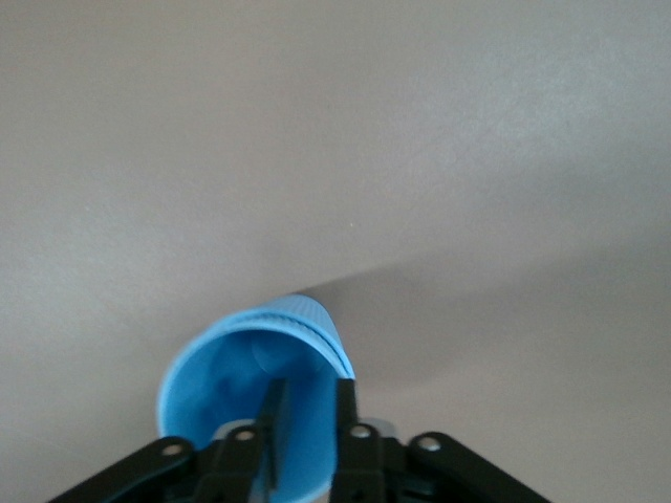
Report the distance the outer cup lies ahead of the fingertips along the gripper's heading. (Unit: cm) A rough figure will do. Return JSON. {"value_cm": 5}
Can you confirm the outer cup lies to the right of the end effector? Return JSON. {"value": false}
